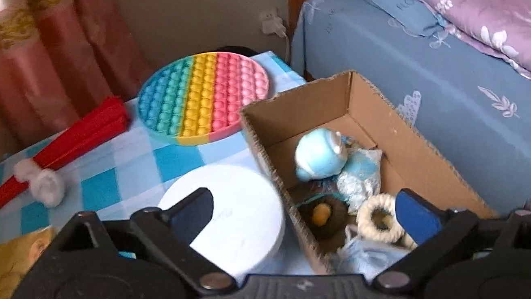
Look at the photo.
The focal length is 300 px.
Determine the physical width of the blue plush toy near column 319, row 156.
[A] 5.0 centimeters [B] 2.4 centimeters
[A] 5.0 centimeters

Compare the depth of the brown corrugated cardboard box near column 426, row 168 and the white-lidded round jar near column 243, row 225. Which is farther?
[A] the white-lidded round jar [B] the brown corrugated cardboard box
[B] the brown corrugated cardboard box

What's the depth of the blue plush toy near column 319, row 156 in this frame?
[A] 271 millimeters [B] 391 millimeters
[A] 271 millimeters

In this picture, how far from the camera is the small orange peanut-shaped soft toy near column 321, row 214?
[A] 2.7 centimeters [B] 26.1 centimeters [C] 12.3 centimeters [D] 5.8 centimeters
[B] 26.1 centimeters

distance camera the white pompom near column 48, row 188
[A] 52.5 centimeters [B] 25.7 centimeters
[B] 25.7 centimeters

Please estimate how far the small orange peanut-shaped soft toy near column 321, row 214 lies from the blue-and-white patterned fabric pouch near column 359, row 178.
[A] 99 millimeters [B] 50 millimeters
[B] 50 millimeters

